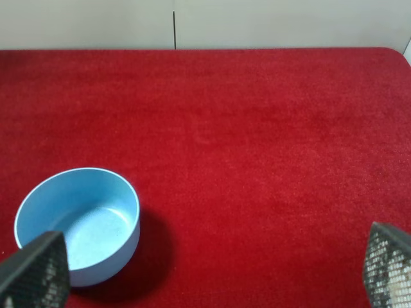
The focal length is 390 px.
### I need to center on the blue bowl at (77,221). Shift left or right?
left

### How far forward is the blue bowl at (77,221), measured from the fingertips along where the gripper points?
approx. 26.7 cm

